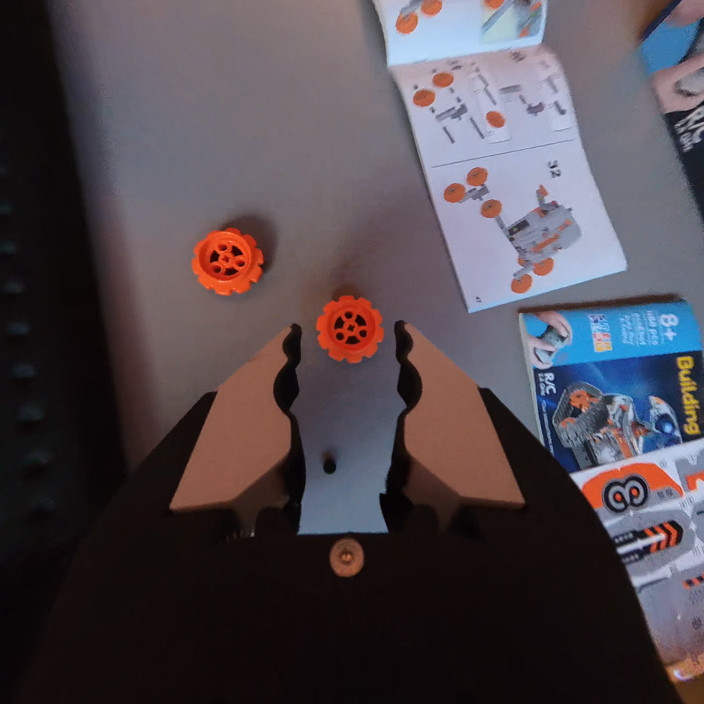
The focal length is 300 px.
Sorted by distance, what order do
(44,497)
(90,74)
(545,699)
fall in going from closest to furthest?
(545,699) < (44,497) < (90,74)

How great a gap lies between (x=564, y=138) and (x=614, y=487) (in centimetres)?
24.3

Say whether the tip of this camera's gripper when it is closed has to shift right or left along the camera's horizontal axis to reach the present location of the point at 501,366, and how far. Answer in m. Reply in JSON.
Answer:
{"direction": "right", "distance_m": 0.099}

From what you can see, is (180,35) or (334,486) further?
(180,35)

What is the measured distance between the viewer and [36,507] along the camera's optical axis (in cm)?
13.8

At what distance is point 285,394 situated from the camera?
0.102 m

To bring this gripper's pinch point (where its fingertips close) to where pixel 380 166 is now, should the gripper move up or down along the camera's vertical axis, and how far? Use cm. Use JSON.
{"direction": "up", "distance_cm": 11.3}

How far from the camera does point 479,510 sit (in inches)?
2.41

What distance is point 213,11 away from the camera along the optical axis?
0.202 meters

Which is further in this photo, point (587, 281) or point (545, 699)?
point (587, 281)

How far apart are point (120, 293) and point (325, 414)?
0.461ft

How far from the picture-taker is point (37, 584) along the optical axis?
13.5cm

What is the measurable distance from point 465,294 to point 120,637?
20.2cm

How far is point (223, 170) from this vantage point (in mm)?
189

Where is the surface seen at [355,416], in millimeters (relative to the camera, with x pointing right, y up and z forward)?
(2, -39, 179)

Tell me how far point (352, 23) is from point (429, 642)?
326mm

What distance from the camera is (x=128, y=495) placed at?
64 mm

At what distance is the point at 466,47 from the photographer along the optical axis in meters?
0.215

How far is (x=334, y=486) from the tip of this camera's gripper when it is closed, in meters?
0.094

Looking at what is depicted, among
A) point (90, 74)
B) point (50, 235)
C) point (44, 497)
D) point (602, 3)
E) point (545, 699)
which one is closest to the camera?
point (545, 699)

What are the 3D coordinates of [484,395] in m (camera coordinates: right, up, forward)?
(0.041, -0.013, 0.091)

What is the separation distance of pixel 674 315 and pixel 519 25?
0.772 feet

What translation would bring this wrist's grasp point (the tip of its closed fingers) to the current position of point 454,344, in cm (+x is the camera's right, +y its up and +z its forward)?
(6.8, -0.9, 3.8)

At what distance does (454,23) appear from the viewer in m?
0.207

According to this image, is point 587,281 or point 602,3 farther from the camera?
point 602,3

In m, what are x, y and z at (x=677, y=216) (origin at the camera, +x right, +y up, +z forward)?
(0.242, 0.101, 0.220)

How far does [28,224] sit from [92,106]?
92mm
